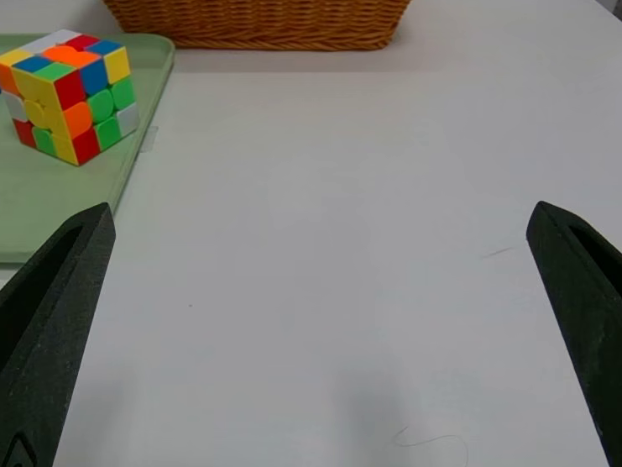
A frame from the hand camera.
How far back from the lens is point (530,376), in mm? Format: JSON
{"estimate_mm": 223}
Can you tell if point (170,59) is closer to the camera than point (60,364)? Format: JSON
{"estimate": false}
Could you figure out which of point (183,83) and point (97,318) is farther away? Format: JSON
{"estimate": "point (183,83)"}
